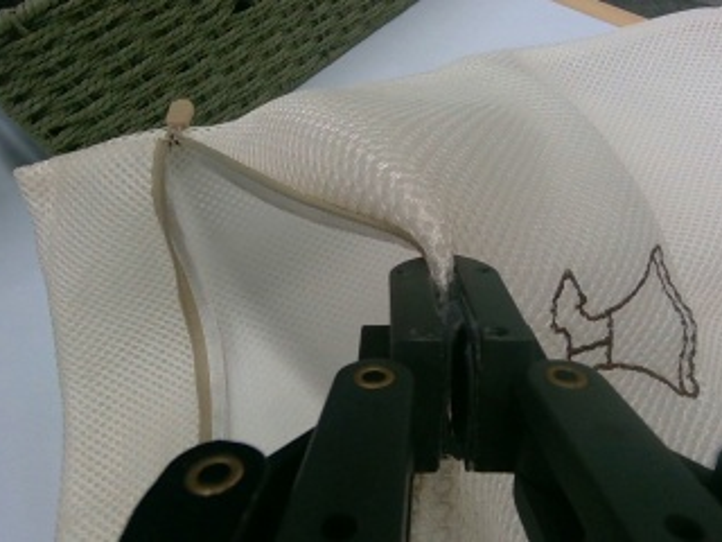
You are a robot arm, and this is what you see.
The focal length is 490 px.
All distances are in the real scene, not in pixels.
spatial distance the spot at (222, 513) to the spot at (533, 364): 0.050 meters
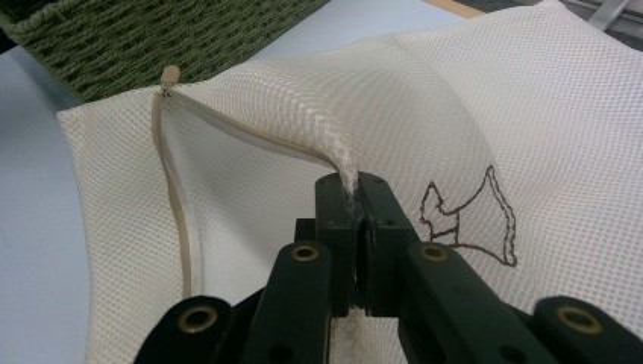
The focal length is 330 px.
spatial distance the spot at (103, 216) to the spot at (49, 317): 0.115 meters
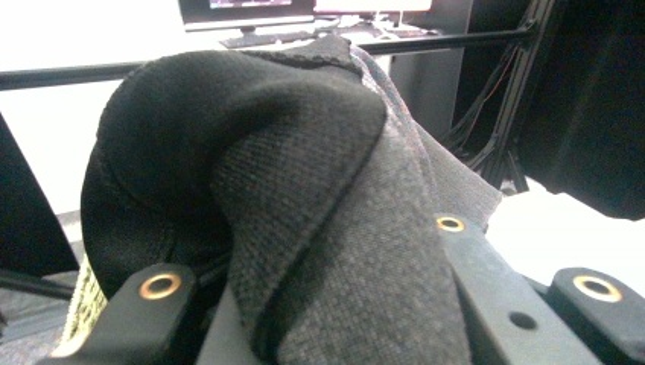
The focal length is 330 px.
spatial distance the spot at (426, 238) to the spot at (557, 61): 1.636 meters
